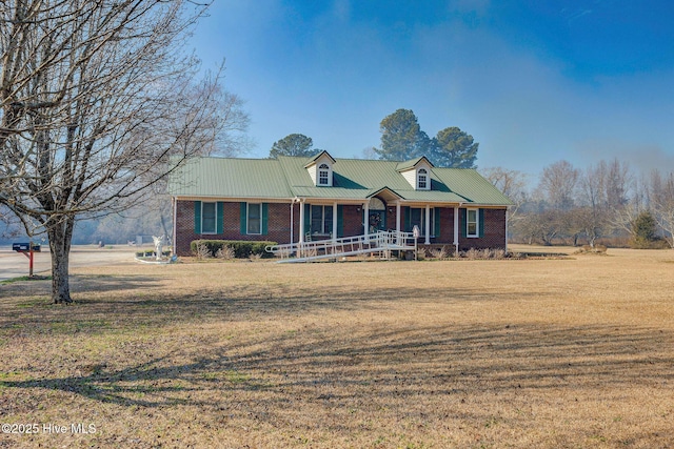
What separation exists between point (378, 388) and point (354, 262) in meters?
17.5

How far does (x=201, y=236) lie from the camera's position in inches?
971

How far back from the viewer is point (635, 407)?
4.51 meters

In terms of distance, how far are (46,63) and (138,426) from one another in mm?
3684

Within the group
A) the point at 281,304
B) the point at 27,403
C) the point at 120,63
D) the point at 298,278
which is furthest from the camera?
the point at 298,278

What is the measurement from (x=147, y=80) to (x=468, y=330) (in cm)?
646

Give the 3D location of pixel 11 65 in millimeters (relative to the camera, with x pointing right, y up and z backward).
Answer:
(-3823, 1865, -5617)

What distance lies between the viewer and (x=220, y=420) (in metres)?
4.09

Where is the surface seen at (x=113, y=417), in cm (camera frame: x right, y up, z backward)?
(-192, -166, -411)

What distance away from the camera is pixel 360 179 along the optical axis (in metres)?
28.9

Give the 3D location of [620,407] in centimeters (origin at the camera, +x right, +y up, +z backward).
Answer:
(267, -172, -451)

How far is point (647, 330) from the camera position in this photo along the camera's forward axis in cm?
763

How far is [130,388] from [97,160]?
5042 mm

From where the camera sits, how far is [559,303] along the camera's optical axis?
10.3 m

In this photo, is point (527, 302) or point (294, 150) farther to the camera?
point (294, 150)

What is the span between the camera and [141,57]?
6852 mm

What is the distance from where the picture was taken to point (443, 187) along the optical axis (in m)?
30.1

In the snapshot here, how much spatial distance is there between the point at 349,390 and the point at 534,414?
1.73 meters

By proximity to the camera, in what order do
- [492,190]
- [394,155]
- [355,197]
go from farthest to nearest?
1. [394,155]
2. [492,190]
3. [355,197]

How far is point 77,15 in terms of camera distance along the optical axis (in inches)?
199

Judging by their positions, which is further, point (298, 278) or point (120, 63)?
point (298, 278)

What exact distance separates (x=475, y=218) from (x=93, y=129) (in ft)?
81.9

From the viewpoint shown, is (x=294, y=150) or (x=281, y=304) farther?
(x=294, y=150)
